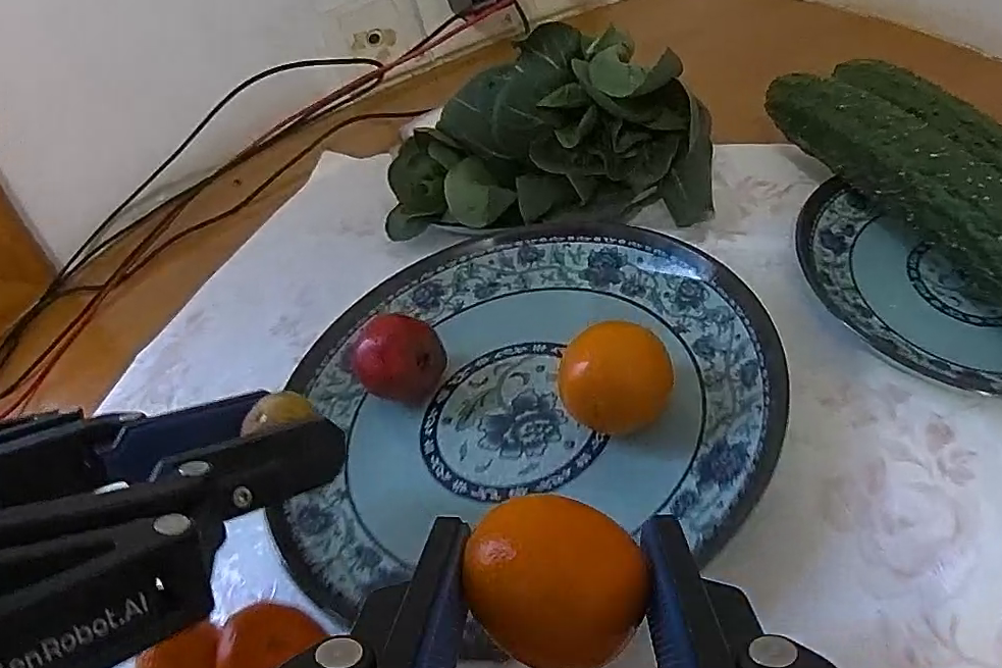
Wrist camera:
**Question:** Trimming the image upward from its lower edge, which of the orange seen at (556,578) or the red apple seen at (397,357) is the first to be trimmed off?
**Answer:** the orange

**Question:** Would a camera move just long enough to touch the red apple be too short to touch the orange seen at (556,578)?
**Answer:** no

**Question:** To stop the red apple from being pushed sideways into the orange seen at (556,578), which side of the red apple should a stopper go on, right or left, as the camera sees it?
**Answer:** right

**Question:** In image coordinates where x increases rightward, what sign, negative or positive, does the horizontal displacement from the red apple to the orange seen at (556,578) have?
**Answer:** positive

